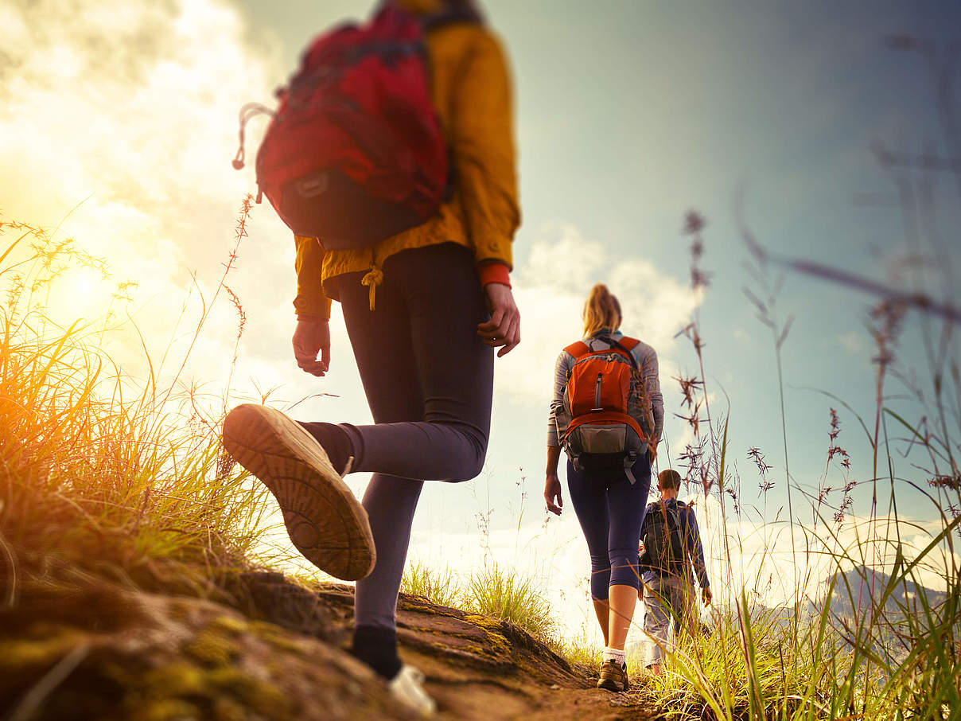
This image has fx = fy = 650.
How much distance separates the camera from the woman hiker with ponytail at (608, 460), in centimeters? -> 255 cm.
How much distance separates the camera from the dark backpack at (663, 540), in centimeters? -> 364 cm.
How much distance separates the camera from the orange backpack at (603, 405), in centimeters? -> 260 cm.
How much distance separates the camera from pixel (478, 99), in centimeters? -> 132 cm.
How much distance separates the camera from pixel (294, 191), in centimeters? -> 140 cm.
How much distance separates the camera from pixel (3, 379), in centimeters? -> 188 cm.
